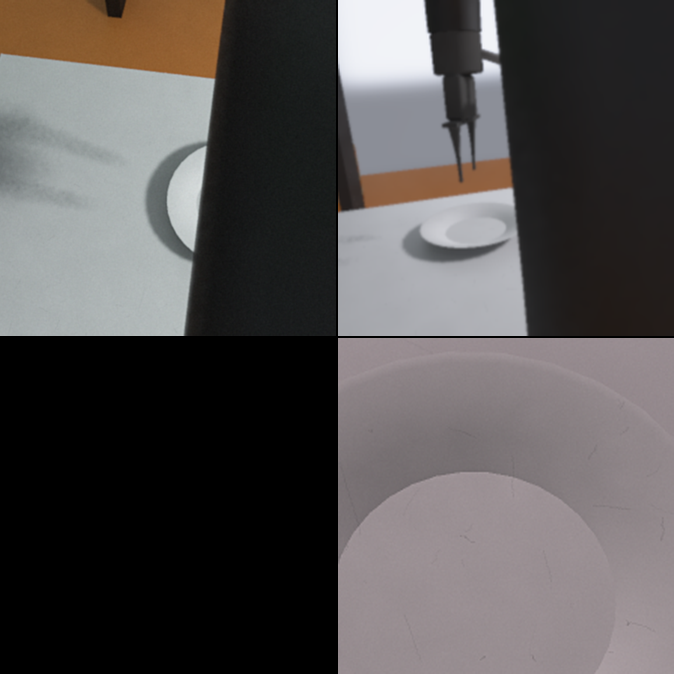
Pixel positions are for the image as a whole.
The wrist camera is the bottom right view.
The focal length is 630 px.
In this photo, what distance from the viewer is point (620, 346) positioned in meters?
0.205

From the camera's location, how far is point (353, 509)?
209 millimetres

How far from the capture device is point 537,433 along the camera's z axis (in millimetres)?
199

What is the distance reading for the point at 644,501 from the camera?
204 mm
